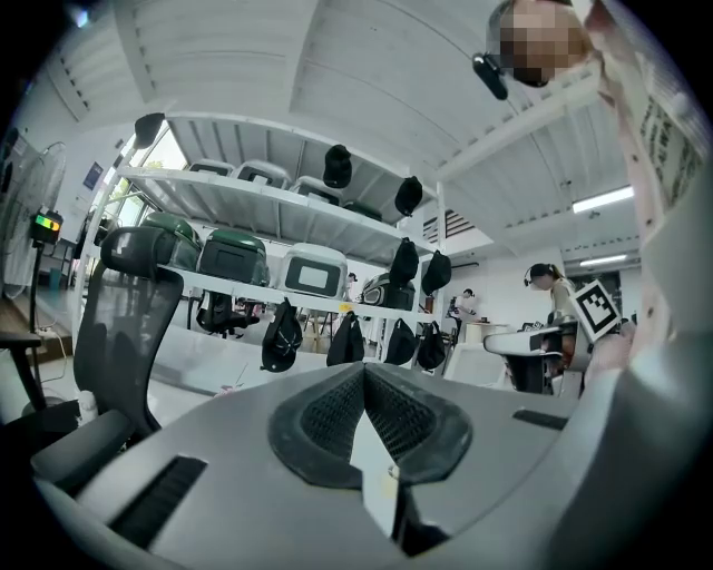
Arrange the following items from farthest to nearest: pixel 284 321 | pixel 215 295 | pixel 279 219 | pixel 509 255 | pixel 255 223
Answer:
pixel 509 255 → pixel 215 295 → pixel 255 223 → pixel 279 219 → pixel 284 321

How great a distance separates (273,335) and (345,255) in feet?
3.09

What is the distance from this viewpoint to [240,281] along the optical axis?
648 millimetres

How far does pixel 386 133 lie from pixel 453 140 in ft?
2.48

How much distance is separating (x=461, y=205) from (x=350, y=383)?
2.83 metres

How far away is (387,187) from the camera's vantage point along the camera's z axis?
1052 millimetres

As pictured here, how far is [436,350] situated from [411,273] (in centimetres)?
45.8

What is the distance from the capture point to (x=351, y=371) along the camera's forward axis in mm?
96

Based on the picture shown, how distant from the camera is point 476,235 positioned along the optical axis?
3211 mm

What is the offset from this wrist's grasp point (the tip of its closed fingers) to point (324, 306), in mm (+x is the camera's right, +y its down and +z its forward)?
(-147, 41, 550)

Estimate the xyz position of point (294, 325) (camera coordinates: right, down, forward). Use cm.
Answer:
(-23.4, 15.4, 57.7)

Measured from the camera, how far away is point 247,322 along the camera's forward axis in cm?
143.5

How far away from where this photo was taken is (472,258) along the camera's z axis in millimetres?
3984

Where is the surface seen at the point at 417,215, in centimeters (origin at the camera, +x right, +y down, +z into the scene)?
(49.1, -57.9, 133.5)

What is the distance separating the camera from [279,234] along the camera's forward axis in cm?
105.5

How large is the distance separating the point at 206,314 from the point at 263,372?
41.41 inches

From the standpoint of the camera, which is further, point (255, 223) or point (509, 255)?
point (509, 255)

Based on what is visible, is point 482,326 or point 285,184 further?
point 482,326

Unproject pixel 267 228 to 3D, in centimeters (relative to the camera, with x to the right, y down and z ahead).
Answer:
(-61.5, -36.7, 102.1)

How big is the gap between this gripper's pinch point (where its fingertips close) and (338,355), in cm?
54.3

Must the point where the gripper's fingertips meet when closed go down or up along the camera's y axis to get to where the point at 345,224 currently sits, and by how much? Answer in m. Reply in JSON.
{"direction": "up", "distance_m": 0.358}

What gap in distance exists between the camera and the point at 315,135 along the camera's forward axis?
27.86 inches

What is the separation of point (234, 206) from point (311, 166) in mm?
533

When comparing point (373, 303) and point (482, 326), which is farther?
point (482, 326)

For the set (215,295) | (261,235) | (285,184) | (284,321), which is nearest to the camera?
(284,321)

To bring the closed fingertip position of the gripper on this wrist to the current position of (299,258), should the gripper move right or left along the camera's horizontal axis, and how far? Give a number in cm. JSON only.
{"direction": "left", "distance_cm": 27.5}

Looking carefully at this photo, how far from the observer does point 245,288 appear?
54.5cm
